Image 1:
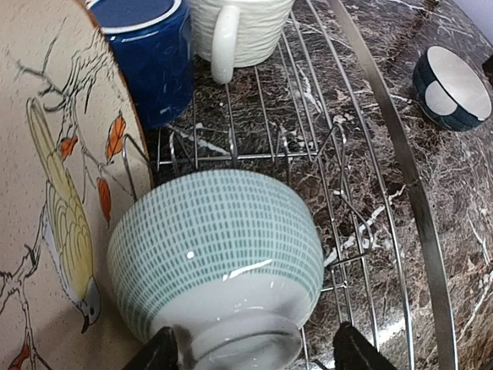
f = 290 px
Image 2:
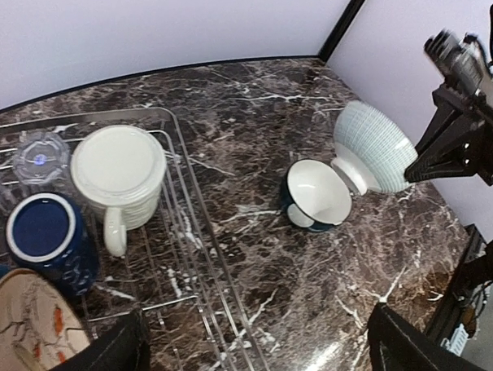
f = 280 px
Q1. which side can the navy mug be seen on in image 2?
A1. left

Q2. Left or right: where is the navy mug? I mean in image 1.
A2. left

